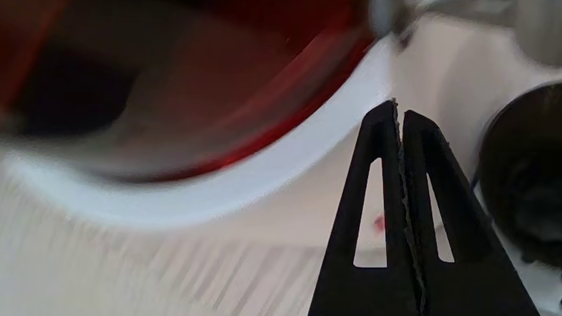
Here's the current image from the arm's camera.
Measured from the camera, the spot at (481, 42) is 353mm away.
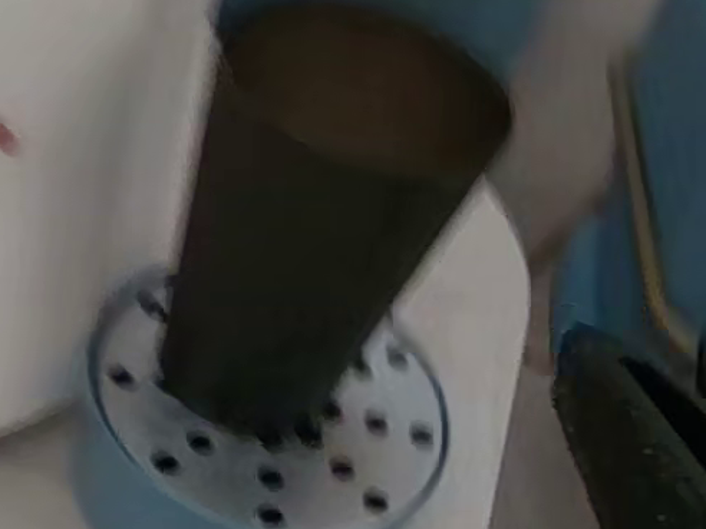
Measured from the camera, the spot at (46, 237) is 255mm away.
